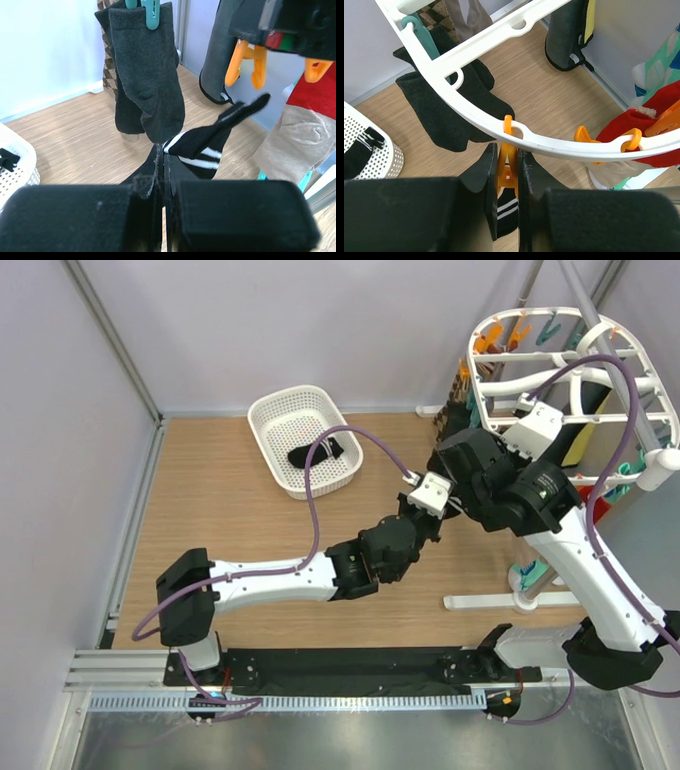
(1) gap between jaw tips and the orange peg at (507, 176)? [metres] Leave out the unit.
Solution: 0.022
